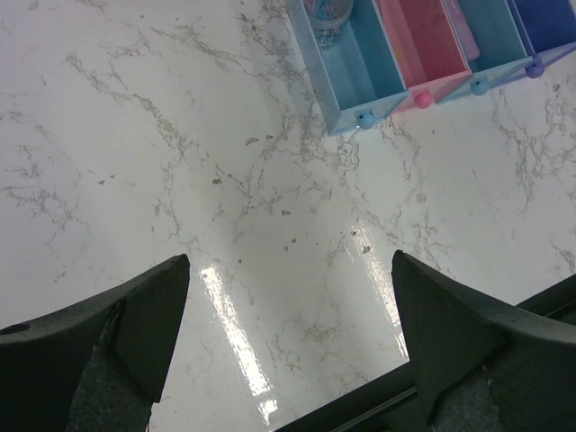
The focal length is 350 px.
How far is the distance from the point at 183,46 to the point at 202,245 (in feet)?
0.766

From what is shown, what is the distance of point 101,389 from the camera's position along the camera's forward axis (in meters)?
0.082

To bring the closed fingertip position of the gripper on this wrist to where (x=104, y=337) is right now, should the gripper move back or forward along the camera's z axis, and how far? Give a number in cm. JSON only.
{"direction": "back", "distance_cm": 6.6}

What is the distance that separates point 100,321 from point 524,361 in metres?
0.089

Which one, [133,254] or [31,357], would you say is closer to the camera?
[31,357]

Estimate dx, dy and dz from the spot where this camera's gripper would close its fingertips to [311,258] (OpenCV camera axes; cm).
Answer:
(2.3, 2.9, 25.8)

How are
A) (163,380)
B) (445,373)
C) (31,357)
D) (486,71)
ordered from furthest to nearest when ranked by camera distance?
(486,71) → (163,380) → (445,373) → (31,357)

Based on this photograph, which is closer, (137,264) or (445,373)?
(445,373)

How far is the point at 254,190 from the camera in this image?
15.97 inches

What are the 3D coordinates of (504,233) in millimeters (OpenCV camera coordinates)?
(264, 20, 437)

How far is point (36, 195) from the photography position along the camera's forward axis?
378 millimetres

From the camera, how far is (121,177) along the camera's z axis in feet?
1.278

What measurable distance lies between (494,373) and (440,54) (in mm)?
410

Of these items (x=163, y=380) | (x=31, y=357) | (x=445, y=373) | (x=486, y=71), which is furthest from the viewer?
(x=486, y=71)

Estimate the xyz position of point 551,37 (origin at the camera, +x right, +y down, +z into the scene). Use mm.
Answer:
(312, -218, 423)

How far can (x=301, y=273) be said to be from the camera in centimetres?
40.4

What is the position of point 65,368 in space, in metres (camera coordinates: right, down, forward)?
(-0.045, 0.030, 0.069)

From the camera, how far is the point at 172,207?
39.3 centimetres

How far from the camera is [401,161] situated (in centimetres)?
42.9

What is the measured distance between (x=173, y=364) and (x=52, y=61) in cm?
36.2

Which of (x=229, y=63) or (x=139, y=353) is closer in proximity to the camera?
(x=139, y=353)

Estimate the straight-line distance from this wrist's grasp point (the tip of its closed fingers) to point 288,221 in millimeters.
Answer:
258

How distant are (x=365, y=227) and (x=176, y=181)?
0.224 m

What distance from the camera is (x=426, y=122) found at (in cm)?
43.7

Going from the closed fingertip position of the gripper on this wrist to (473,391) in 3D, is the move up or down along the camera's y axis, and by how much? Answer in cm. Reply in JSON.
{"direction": "down", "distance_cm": 2.2}

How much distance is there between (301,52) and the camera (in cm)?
42.4

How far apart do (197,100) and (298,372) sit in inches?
13.01
